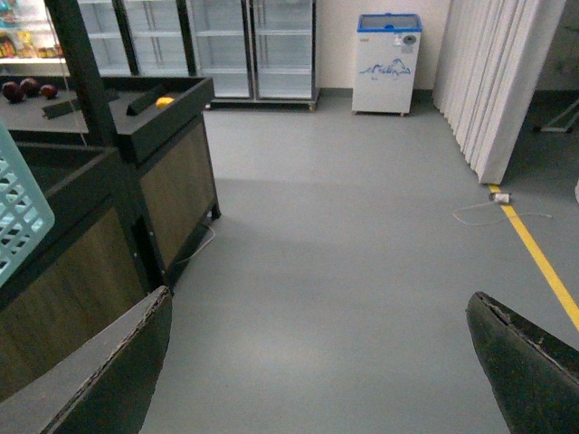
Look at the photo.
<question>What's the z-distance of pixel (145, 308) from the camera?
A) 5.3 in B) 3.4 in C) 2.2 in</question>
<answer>B</answer>
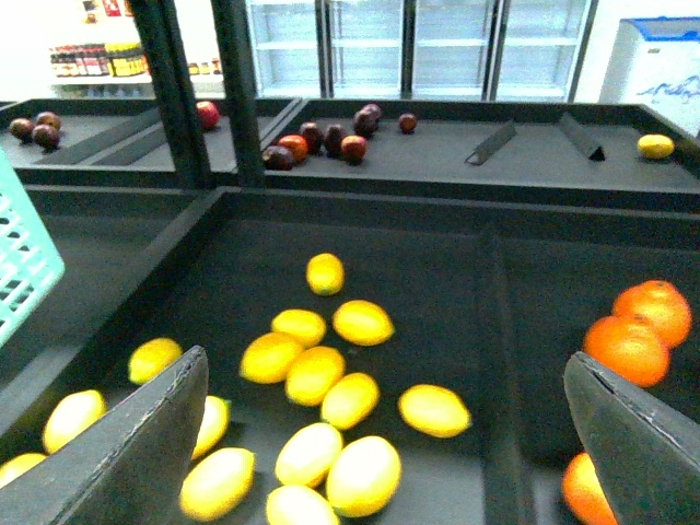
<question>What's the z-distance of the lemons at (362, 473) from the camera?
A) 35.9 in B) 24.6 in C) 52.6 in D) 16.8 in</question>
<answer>D</answer>
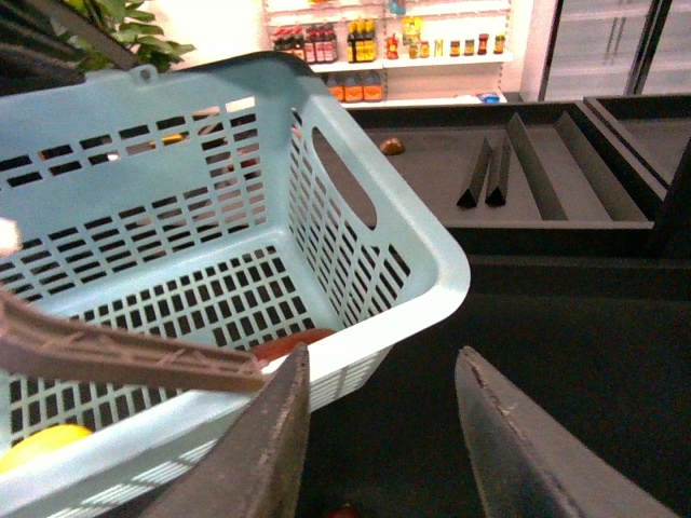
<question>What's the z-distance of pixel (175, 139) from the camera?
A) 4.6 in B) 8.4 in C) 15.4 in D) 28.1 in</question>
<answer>C</answer>
